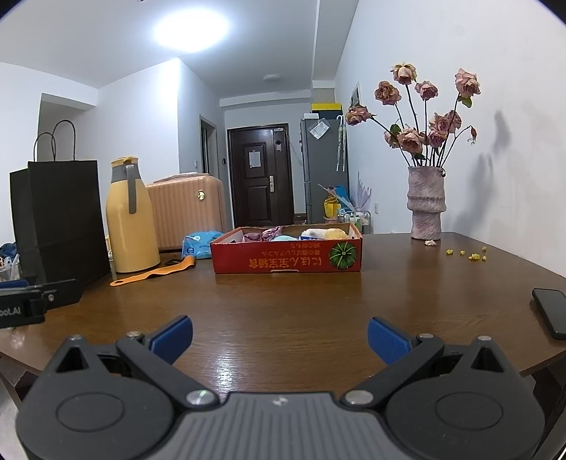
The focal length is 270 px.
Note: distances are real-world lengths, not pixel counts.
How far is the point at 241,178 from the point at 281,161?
2.708 ft

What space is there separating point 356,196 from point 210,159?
249.7 cm

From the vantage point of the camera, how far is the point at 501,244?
632 millimetres

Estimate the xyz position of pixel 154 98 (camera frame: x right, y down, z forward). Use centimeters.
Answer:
(-156.8, -166.1, 278.4)

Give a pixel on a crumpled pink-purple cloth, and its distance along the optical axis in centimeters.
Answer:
[271,232], 74.9 centimeters

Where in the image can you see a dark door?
(260, 174)

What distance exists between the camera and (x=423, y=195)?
2.505ft

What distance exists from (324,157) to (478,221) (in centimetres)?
265.9

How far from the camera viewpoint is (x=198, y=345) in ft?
0.997

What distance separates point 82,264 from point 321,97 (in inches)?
156.03

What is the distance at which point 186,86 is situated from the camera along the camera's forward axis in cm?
302.2

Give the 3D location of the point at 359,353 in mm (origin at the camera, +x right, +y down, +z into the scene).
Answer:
(85, 135, 266)

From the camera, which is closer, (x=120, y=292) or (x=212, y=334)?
(x=212, y=334)

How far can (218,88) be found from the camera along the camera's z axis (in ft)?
13.284

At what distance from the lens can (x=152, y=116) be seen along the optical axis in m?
2.816

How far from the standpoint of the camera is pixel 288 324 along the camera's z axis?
350mm

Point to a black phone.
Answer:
[552, 312]

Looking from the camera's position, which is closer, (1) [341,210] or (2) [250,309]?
(2) [250,309]

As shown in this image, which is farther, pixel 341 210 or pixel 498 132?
pixel 341 210

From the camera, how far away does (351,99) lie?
8.261 ft
